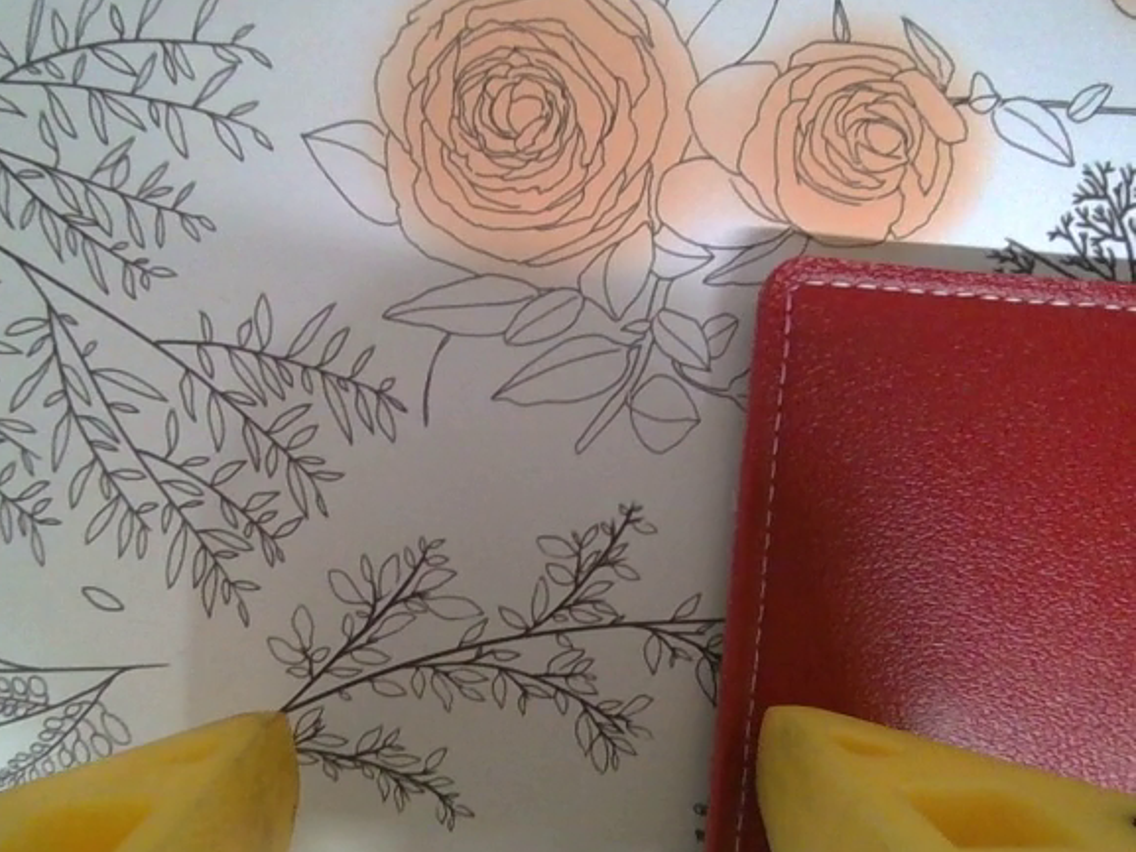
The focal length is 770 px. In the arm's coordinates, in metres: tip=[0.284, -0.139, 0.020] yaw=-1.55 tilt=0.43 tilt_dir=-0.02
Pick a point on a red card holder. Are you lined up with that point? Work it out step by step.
Red card holder: pixel (936, 546)
Going straight down, the gripper lands at: (525, 722)
Error right in the picture ≈ 0.052 m
Error up in the picture ≈ 0.024 m
Picture right, in the arm's axes = (cos(yaw), sin(yaw)) = (cos(-1.55), sin(-1.55)) = (0.021, -1.000)
Picture up, in the arm's axes = (-sin(yaw), cos(yaw)) = (1.000, 0.021)
Move = error right * picture right + error up * picture up = 0.052 * (0.021, -1.000) + 0.024 * (1.000, 0.021) = (0.025, -0.051) m
Goal = tip + move = (0.284, -0.139) + (0.025, -0.051) = (0.309, -0.190) m
Length of the move = sqrt(0.025^2 + (-0.051)^2) = 0.057 m
Lined up (within 0.02 m)? 0.057 >= 0.02, so no
